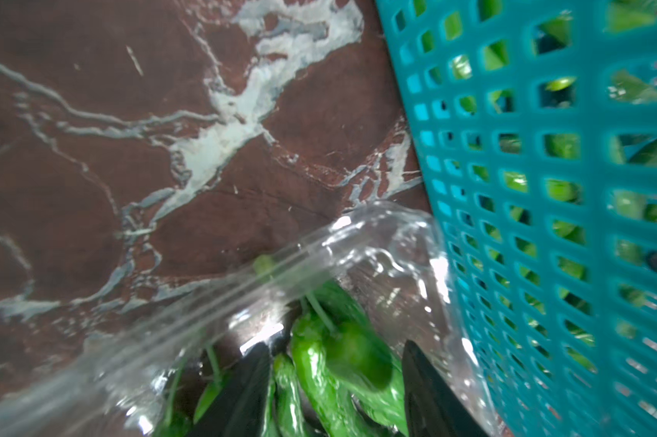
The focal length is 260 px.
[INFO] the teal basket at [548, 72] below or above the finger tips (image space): above
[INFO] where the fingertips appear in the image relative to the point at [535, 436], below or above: above
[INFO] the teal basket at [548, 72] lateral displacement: right 4.6 centimetres
